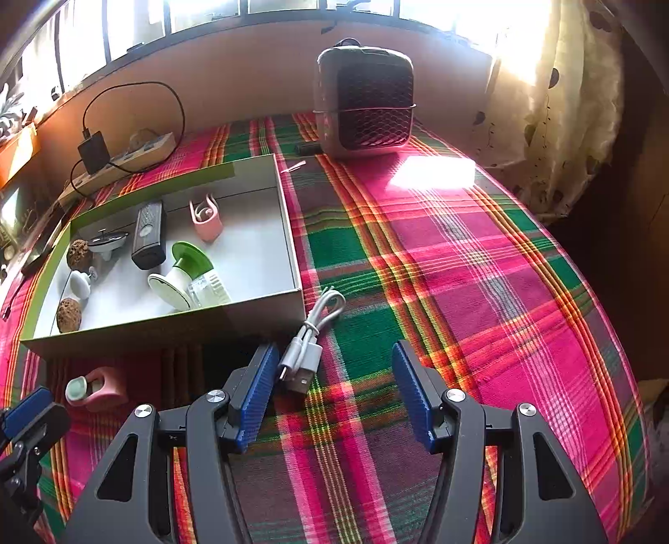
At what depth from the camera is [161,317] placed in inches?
3.99

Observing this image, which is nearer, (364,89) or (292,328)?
(292,328)

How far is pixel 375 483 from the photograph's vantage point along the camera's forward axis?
91 mm

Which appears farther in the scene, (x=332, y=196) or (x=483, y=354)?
(x=332, y=196)

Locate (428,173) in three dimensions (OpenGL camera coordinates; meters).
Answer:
(0.109, 0.121, -0.260)

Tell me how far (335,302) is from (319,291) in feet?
0.045

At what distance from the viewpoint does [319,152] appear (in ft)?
0.929

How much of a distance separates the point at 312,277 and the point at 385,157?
7.86 inches

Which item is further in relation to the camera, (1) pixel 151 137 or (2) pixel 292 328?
(1) pixel 151 137

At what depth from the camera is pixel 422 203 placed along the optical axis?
0.219 metres

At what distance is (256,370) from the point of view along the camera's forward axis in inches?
3.61

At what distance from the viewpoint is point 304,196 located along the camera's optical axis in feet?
0.721

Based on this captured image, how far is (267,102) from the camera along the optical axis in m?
0.384

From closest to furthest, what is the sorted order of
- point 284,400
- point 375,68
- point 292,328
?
point 284,400
point 292,328
point 375,68

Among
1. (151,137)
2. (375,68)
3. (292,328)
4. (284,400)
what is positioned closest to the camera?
(284,400)

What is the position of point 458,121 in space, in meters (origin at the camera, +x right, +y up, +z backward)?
(0.299, 0.378, -0.475)

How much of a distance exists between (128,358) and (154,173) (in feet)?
0.914

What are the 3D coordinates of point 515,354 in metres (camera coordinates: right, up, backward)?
(0.116, -0.047, -0.128)

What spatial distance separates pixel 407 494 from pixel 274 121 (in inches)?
19.61

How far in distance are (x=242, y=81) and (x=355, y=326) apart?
1.517 feet

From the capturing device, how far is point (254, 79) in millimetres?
340

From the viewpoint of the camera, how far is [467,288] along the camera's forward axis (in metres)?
0.159

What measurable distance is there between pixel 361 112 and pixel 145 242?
22.8cm
